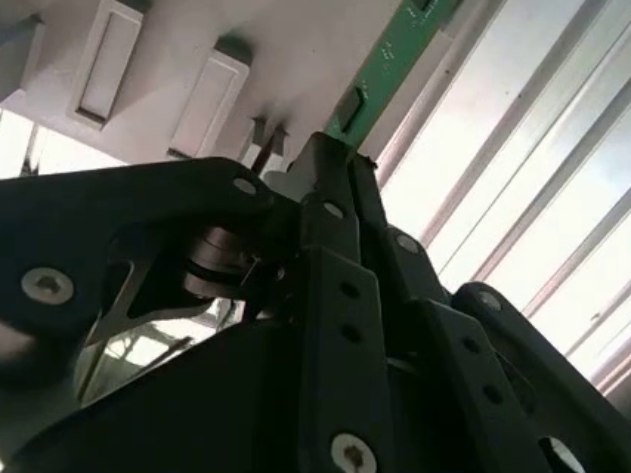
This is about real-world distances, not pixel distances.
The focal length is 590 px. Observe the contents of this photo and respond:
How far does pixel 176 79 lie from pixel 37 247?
0.19 metres

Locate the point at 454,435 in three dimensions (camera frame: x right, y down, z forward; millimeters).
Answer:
(19, 27, 83)

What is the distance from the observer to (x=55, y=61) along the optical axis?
248 mm

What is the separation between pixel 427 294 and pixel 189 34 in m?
0.18

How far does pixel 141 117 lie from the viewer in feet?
0.86

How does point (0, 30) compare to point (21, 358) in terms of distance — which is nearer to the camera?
point (21, 358)

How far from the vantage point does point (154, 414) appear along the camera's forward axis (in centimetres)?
6.8

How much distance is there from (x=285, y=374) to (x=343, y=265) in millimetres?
25

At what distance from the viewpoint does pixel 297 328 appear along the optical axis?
0.09 m

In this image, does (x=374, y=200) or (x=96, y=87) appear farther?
(x=96, y=87)

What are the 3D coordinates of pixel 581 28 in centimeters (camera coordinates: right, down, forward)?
(11.5, -9.0, 25.0)

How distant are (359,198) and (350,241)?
0.03 meters

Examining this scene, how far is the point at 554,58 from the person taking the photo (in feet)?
0.84

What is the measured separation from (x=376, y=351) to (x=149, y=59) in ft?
0.67

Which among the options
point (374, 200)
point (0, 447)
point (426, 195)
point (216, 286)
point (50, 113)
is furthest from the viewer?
point (426, 195)

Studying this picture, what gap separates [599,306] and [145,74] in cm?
27.4

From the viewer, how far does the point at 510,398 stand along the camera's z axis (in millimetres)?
90

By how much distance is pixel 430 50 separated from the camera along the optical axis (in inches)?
9.86

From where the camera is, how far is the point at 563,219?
0.30m

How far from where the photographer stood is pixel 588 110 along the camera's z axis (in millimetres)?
271

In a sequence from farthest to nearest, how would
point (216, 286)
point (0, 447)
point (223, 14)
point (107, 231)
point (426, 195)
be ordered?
point (426, 195) > point (223, 14) > point (216, 286) > point (107, 231) > point (0, 447)

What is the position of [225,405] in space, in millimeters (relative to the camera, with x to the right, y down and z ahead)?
(-11, 21, 74)

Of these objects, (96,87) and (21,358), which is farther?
(96,87)
